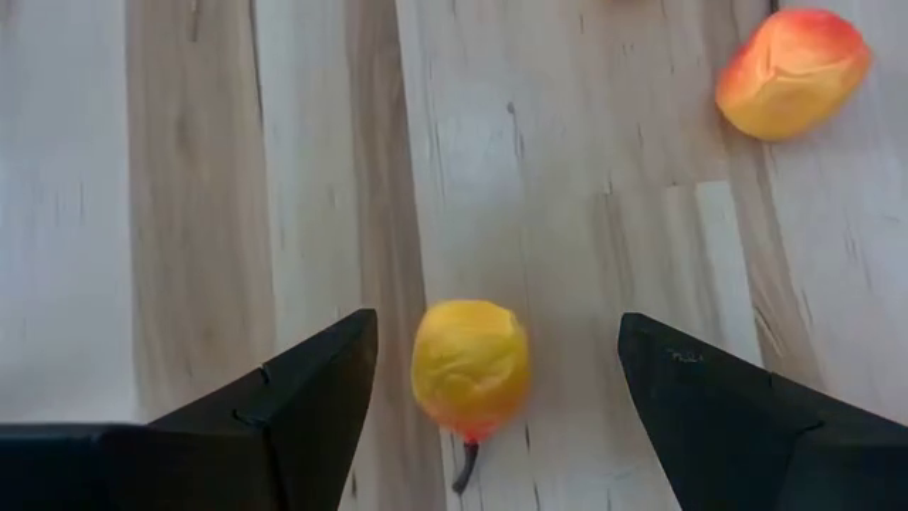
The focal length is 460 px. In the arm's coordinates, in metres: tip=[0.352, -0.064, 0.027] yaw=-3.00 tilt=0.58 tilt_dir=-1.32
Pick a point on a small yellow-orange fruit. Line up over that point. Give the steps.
Small yellow-orange fruit: pixel (471, 365)
Going straight down, the gripper lands at: (500, 339)
Error right in the picture ≈ -0.006 m
Error up in the picture ≈ -0.006 m
Picture right, in the arm's axes = (cos(yaw), sin(yaw)) = (cos(-3.00), sin(-3.00)) = (-0.990, -0.141)
Picture up, in the arm's axes = (-sin(yaw), cos(yaw)) = (0.141, -0.990)
Move = error right × picture right + error up × picture up = -0.006 × (-0.990, -0.141) + (-0.006) × (0.141, -0.990) = (0.005, 0.007) m
Target = tip + move = (0.352, -0.064) + (0.005, 0.007) = (0.357, -0.057) m
Length of the move = √(0.005² + 0.007²) = 0.009 m
Lined up before moving (within 0.02 m)? 0.009 < 0.02, so yes
